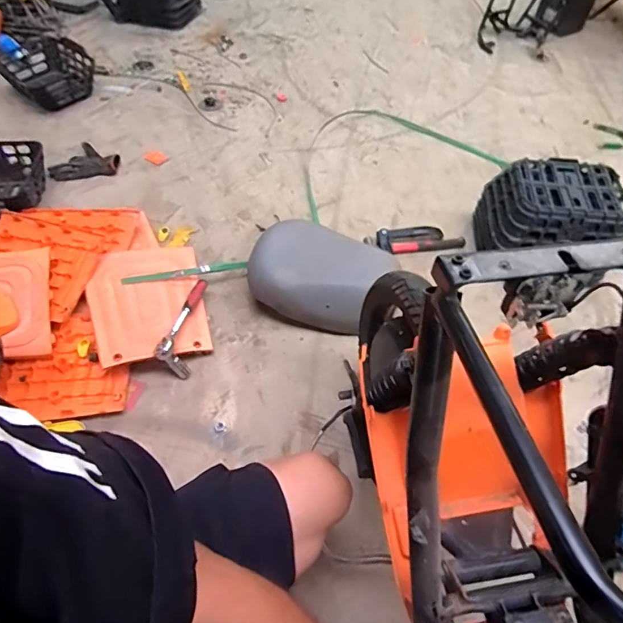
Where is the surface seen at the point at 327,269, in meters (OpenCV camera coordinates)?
(0.037, -0.096, 1.035)

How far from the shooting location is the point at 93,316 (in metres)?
1.008

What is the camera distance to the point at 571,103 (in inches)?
70.21

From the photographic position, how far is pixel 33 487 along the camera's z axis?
0.227m

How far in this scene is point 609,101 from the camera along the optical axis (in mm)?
1806

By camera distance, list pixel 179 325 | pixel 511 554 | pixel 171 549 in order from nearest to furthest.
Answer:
pixel 171 549, pixel 511 554, pixel 179 325

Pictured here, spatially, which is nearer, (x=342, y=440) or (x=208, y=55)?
(x=342, y=440)

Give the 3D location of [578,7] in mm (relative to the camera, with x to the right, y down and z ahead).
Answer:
(1270, -1443, 2181)

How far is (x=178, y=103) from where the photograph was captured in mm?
1661

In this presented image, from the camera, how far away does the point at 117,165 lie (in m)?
1.404

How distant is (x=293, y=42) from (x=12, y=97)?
1146 millimetres

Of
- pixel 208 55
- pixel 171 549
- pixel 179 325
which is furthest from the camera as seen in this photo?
pixel 208 55

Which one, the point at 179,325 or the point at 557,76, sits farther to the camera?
the point at 557,76

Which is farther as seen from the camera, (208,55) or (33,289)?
(208,55)

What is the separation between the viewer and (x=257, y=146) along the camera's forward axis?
5.014ft

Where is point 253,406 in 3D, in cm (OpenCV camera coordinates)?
(-12.5, 20.6, 95.8)

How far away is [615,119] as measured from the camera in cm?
172.6

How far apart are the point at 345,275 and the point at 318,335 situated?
16.2 centimetres

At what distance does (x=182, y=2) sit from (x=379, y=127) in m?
1.070

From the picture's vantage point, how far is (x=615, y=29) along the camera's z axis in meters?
2.217

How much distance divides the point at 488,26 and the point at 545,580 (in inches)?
93.80

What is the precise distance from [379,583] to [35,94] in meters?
1.802

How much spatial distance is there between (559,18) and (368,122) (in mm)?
1323
